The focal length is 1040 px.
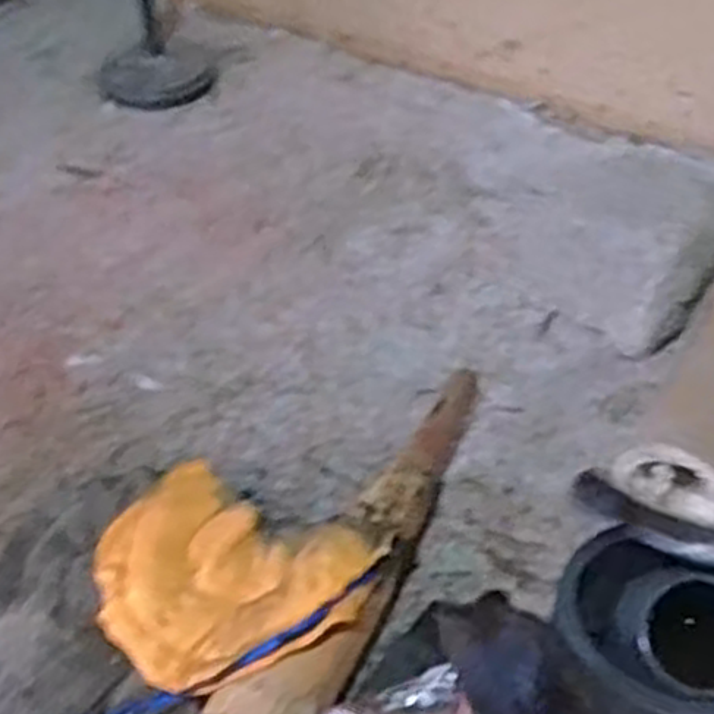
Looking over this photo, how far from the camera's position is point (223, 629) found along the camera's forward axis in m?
0.52

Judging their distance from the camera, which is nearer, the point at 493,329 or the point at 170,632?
the point at 170,632

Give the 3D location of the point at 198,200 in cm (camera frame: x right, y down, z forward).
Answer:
(-12.8, -12.6, 84.9)

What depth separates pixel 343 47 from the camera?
1.02 metres

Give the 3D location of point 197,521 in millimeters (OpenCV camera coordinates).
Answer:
(-88, 90, 570)

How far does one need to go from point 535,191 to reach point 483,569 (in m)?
0.37

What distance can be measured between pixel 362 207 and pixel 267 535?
0.37m

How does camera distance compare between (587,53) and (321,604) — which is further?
(587,53)

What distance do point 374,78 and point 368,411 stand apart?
16.92 inches

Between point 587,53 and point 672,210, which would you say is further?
point 587,53

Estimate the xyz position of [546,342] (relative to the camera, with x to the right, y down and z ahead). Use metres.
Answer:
(0.133, -0.010, 0.730)

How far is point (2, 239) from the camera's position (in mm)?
811

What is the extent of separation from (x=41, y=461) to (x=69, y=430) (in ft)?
0.09

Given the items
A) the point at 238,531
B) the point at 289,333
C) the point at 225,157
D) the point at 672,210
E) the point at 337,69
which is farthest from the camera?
the point at 337,69

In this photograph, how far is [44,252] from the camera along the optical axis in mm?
803

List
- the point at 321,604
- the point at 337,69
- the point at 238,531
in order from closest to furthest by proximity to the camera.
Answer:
the point at 321,604
the point at 238,531
the point at 337,69

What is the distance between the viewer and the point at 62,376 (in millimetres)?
707

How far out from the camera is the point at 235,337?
74.2 centimetres

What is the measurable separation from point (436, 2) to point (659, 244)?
41.6 cm

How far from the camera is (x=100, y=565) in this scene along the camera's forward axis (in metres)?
0.56

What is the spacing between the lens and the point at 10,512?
0.63m

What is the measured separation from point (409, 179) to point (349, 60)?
0.21m

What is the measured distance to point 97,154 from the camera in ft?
2.92
